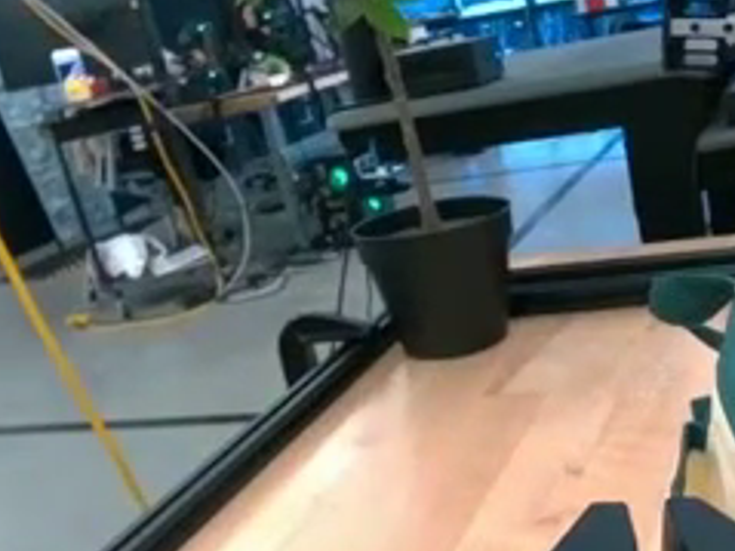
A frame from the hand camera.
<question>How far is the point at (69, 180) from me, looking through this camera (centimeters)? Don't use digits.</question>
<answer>five hundred two centimetres</answer>
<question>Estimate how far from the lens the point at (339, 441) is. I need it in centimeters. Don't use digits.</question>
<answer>sixty-three centimetres</answer>
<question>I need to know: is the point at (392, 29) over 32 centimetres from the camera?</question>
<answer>yes</answer>
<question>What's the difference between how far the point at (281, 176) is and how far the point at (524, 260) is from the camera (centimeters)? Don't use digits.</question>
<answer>four hundred one centimetres</answer>
